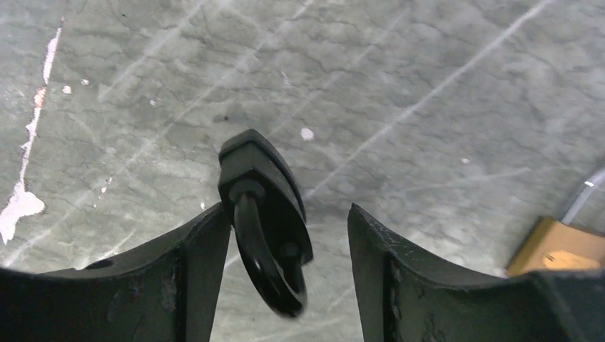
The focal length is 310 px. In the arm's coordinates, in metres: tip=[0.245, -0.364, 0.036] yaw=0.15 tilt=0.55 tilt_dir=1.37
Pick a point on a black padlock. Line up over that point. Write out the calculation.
Black padlock: pixel (261, 199)
Spot straight below the gripper: (289, 208)
Error right in the image ~ -0.015 m
Error up in the image ~ 0.019 m
Image right, in the arm's axes = (cos(yaw), sin(yaw)) = (cos(0.15), sin(0.15)) = (0.989, 0.149)
Image up, in the arm's axes = (-sin(yaw), cos(yaw)) = (-0.149, 0.989)
Move = error right * image right + error up * image up = -0.015 * (0.989, 0.149) + 0.019 * (-0.149, 0.989) = (-0.018, 0.017) m
Goal = tip + move = (0.245, -0.364) + (-0.018, 0.017) = (0.227, -0.347) m
Distance to move = sqrt((-0.018)**2 + 0.017**2) = 0.025 m
Lined up to begin with (within 0.02 m)? 0.025 >= 0.02, so no
